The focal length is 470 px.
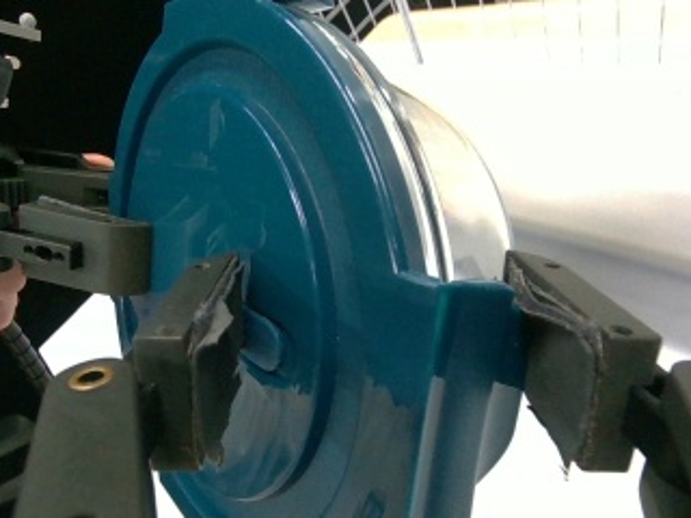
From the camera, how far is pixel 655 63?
0.333 m

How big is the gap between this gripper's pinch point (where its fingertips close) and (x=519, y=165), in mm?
253

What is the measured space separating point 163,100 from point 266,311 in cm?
8.0

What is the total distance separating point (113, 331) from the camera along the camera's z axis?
16.73 inches

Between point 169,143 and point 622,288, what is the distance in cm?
24.7

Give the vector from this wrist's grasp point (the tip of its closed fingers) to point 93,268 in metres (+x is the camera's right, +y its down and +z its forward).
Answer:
(-0.080, -0.004, 0.025)

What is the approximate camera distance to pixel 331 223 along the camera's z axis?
0.078m

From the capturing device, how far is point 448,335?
6.3cm

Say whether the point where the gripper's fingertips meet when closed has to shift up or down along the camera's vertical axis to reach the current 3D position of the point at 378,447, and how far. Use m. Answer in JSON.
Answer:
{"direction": "down", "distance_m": 0.023}

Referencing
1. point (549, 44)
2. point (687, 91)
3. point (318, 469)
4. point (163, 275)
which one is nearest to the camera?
point (318, 469)

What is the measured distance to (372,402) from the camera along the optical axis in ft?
0.242

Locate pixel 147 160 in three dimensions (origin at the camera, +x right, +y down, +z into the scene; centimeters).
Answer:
(-6.0, -3.0, 14.0)

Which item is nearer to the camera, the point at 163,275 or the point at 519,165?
the point at 163,275

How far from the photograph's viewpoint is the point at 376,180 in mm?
72

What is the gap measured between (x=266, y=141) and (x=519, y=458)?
0.213 m

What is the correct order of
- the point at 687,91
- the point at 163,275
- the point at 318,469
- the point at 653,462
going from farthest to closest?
the point at 687,91 → the point at 163,275 → the point at 318,469 → the point at 653,462

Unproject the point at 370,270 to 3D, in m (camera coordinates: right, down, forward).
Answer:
(0.004, 0.002, 0.072)

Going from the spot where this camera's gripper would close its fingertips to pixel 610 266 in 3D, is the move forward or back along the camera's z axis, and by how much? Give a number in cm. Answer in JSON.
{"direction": "forward", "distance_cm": 15.8}

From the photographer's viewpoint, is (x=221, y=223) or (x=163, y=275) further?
(x=163, y=275)

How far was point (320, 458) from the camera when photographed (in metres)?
0.084

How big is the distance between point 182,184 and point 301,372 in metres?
0.063

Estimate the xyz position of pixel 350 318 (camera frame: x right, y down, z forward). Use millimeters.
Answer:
(1, 10, 76)

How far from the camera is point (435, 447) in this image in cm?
6.6

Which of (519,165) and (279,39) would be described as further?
(519,165)

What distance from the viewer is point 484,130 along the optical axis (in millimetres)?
364

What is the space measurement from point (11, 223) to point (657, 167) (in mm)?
320

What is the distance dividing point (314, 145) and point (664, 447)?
68 mm
